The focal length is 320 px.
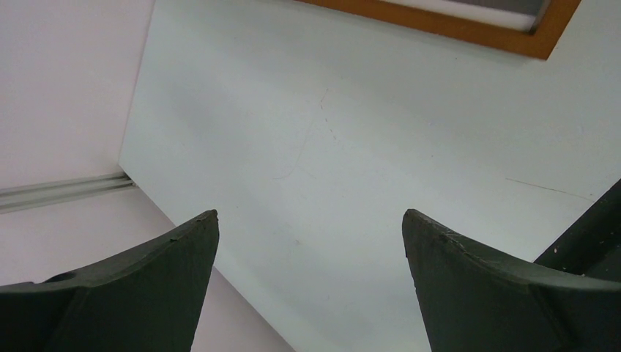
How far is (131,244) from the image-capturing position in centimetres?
60.8

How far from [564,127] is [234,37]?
0.443m

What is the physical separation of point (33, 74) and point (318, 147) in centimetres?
46.1

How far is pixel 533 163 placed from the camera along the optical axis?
0.319 meters

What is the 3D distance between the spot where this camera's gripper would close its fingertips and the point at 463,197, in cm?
27.1

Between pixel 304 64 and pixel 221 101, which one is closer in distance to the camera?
pixel 304 64

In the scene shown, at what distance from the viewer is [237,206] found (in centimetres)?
54.0

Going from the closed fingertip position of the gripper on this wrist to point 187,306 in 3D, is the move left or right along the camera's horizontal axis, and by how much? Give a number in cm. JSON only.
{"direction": "left", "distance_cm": 4.3}

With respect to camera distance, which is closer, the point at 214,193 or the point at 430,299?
the point at 430,299

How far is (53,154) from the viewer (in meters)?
0.580

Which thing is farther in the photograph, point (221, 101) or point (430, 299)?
point (221, 101)

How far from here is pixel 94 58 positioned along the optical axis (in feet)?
1.784

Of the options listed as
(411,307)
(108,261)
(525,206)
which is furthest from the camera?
(411,307)

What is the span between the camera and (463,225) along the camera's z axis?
14.23 inches

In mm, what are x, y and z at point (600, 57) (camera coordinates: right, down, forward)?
(259, -107, 281)

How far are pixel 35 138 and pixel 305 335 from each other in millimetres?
572

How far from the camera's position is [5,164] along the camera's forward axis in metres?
0.528

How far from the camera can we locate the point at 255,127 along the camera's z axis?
496mm

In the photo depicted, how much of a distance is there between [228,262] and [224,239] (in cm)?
4.3

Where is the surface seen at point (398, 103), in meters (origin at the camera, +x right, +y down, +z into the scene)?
(0.102, -0.088, 0.378)

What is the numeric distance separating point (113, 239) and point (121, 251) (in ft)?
0.101

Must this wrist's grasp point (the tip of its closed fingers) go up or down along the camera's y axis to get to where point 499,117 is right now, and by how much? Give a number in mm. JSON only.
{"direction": "up", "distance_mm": 80}

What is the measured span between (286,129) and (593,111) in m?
0.347

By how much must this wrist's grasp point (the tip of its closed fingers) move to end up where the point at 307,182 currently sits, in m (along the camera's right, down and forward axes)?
(-0.005, -0.010, 0.312)

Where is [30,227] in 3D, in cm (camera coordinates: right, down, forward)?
(-48.7, 8.8, 53.8)

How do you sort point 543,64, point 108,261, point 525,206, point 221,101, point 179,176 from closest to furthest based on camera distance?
point 108,261 → point 543,64 → point 525,206 → point 221,101 → point 179,176

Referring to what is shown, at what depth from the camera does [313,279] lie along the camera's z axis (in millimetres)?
483
